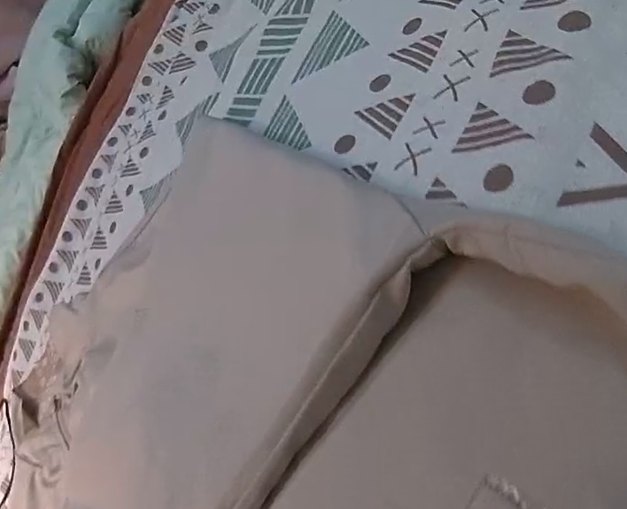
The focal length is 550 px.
**Question:** So how far away from us is the surface at (x=535, y=261) in this picture? (Unit: mm)
**Answer:** 175

**Question:** Does the camera see the surface at (x=174, y=57) at a greater distance than the surface at (x=298, y=395)?
**Answer:** yes

**Question:** Give the depth of the surface at (x=53, y=342) relative to the camera. (Unit: mm)
**Answer:** 546

**Question:** What distance separates the surface at (x=33, y=474) from the camera? (Unit: mm)
**Answer:** 491

**Question:** Is the gap between the camera and the surface at (x=109, y=315) smaller than 250 mm?
**Answer:** no

**Question:** How much is the distance from the surface at (x=535, y=261) to the surface at (x=53, y=342)? (Unit: mm)
**Answer:** 521

**Question:** How far is the surface at (x=255, y=92) from me, looking through this camera? (Unit: mm)
**Answer:** 431

